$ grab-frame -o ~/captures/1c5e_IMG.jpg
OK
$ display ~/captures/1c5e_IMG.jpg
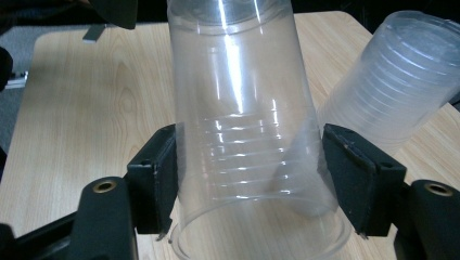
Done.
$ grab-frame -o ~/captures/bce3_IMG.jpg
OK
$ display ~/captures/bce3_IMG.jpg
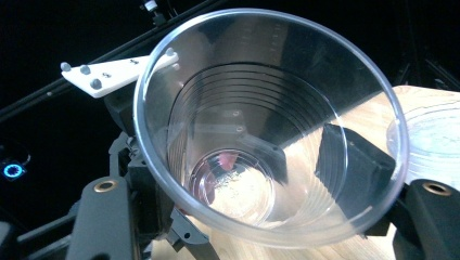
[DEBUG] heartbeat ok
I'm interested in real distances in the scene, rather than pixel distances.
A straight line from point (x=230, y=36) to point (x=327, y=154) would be 3 inches long.
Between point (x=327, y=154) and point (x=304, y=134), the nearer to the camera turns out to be point (x=327, y=154).
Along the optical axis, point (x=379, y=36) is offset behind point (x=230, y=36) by 41 inches.
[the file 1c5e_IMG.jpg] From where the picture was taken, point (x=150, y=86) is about 13 inches away.
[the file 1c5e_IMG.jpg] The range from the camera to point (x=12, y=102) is 41 inches.
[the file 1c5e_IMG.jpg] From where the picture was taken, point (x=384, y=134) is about 6 inches away.
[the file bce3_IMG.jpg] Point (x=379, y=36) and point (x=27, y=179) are 69 inches apart.
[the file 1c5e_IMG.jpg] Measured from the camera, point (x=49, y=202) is 9 inches away.
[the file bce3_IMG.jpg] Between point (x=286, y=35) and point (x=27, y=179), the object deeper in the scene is point (x=27, y=179).
